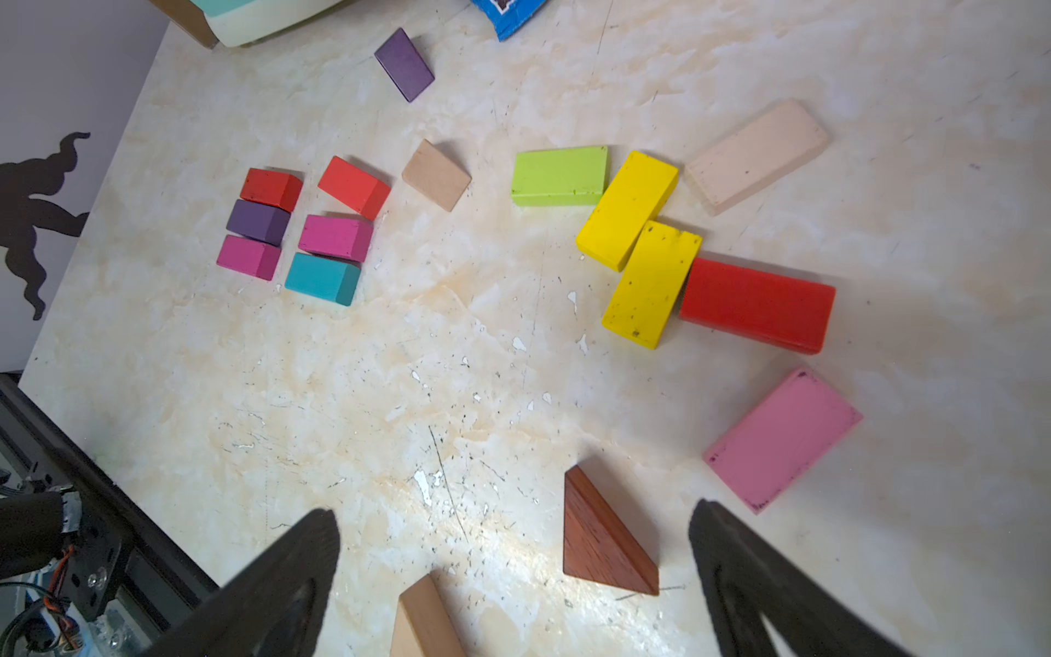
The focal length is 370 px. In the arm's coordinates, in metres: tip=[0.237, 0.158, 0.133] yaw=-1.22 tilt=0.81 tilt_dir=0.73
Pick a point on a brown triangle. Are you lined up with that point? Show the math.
Brown triangle: at (604, 555)
Spot straight below the gripper: (589, 476)
Gap right in the picture ≈ 0.008 m
Gap up in the picture ≈ -0.028 m
Picture right, in the arm's axes = (cos(yaw), sin(yaw)) = (cos(-1.22), sin(-1.22)) = (0.344, -0.939)
Picture up, in the arm's axes = (-sin(yaw), cos(yaw)) = (0.939, 0.344)
Move = gap right * picture right + gap up * picture up = 0.008 * (0.344, -0.939) + (-0.028) * (0.939, 0.344) = (-0.024, -0.017) m
Goal = tip + move = (0.237, 0.158) + (-0.024, -0.017) = (0.213, 0.141) m
Length of the move = sqrt((-0.024)^2 + (-0.017)^2) = 0.029 m
Lined up (within 0.02 m)? 0.029 >= 0.02, so no
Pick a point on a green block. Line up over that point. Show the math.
Green block: at (556, 176)
Spot straight below the gripper: (589, 476)
Gap right in the picture ≈ -0.011 m
Gap up in the picture ≈ 0.165 m
Picture right, in the arm's axes = (cos(yaw), sin(yaw)) = (cos(-1.22), sin(-1.22)) = (0.344, -0.939)
Picture up, in the arm's axes = (-sin(yaw), cos(yaw)) = (0.939, 0.344)
Move = gap right * picture right + gap up * picture up = -0.011 * (0.344, -0.939) + 0.165 * (0.939, 0.344) = (0.151, 0.067) m
Goal = tip + move = (0.237, 0.158) + (0.151, 0.067) = (0.388, 0.225) m
Length of the move = sqrt(0.151^2 + 0.067^2) = 0.165 m
Lined up before moving (within 0.02 m)? 0.165 >= 0.02, so no
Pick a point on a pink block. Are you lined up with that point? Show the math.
Pink block: at (801, 420)
Spot straight below the gripper: (589, 476)
Gap right in the picture ≈ 0.095 m
Gap up in the picture ≈ 0.027 m
Picture right, in the arm's axes = (cos(yaw), sin(yaw)) = (cos(-1.22), sin(-1.22)) = (0.344, -0.939)
Picture up, in the arm's axes = (-sin(yaw), cos(yaw)) = (0.939, 0.344)
Move = gap right * picture right + gap up * picture up = 0.095 * (0.344, -0.939) + 0.027 * (0.939, 0.344) = (0.058, -0.080) m
Goal = tip + move = (0.237, 0.158) + (0.058, -0.080) = (0.295, 0.078) m
Length of the move = sqrt(0.058^2 + (-0.080)^2) = 0.099 m
Lined up (within 0.02 m)? 0.099 >= 0.02, so no
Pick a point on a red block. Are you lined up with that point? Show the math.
Red block: at (772, 309)
Spot straight below the gripper: (589, 476)
Gap right in the picture ≈ 0.091 m
Gap up in the picture ≈ 0.075 m
Picture right, in the arm's axes = (cos(yaw), sin(yaw)) = (cos(-1.22), sin(-1.22)) = (0.344, -0.939)
Picture up, in the arm's axes = (-sin(yaw), cos(yaw)) = (0.939, 0.344)
Move = gap right * picture right + gap up * picture up = 0.091 * (0.344, -0.939) + 0.075 * (0.939, 0.344) = (0.102, -0.060) m
Goal = tip + move = (0.237, 0.158) + (0.102, -0.060) = (0.339, 0.098) m
Length of the move = sqrt(0.102^2 + (-0.060)^2) = 0.118 m
Lined up (within 0.02 m)? 0.118 >= 0.02, so no
